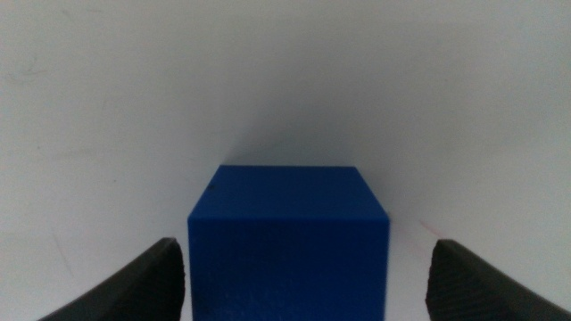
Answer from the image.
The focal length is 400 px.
> From where this photo was taken, how far away is the blue cube @ (287, 240)?
(A) 30 millimetres
(B) 107 millimetres
(C) 57 millimetres
(D) 203 millimetres
B
> Looking at this photo, what's the depth of the point at (397, 55)?
(A) 147 millimetres
(B) 89 millimetres
(C) 241 millimetres
(D) 54 millimetres
A
> camera to the point at (142, 131) distance pls
(A) 307 millimetres
(B) 605 millimetres
(C) 155 millimetres
C
> I need to know if the point at (426, 251) is closer than 70 millimetres to the camera.
(A) No
(B) Yes
A
